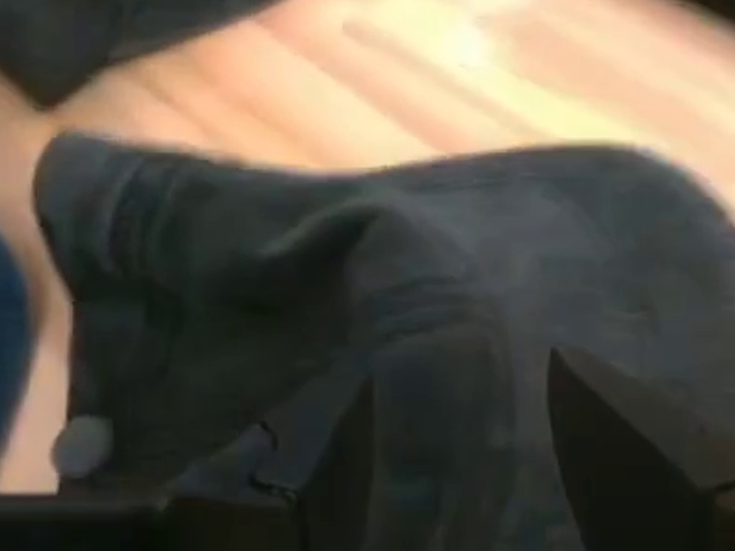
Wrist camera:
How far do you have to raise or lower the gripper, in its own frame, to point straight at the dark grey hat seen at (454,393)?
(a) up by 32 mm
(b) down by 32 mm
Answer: (b) down by 32 mm
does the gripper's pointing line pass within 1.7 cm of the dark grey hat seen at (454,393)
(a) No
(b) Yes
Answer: (a) No
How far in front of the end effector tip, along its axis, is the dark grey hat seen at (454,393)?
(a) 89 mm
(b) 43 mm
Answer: (b) 43 mm
